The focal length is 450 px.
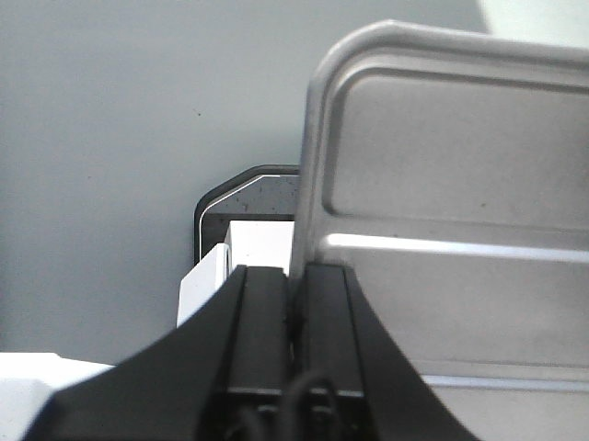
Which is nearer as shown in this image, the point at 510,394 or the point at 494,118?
the point at 494,118

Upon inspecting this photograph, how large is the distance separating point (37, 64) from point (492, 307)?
144.3 centimetres

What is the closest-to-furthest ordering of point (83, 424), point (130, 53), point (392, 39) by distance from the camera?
point (83, 424) → point (392, 39) → point (130, 53)

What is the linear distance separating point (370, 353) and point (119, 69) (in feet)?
3.189

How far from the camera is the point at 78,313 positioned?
3.247 feet

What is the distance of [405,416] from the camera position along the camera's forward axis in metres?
0.066

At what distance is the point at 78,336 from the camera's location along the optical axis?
1.040 m

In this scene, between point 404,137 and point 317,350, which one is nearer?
point 317,350

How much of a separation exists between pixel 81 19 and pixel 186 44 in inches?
24.75

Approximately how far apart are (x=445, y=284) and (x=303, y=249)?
4.0 cm

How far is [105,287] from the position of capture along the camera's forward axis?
3.163 ft

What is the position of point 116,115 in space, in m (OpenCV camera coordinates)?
(-0.335, -0.173, 0.919)

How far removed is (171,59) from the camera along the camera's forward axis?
93.1 centimetres

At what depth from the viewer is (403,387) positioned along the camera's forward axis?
2.94 inches

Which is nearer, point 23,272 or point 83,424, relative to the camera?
point 83,424

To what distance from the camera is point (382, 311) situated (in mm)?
126

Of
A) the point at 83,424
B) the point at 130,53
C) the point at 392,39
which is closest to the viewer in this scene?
the point at 83,424

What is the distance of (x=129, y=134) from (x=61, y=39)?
1.790ft

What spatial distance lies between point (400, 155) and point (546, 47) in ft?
0.152

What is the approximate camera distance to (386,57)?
10.3cm

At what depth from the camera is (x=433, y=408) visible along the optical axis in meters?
0.069

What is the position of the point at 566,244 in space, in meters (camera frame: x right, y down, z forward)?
(0.076, 0.012, 0.123)

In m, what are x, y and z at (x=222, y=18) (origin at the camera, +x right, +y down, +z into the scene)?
(-0.138, -0.412, 1.030)
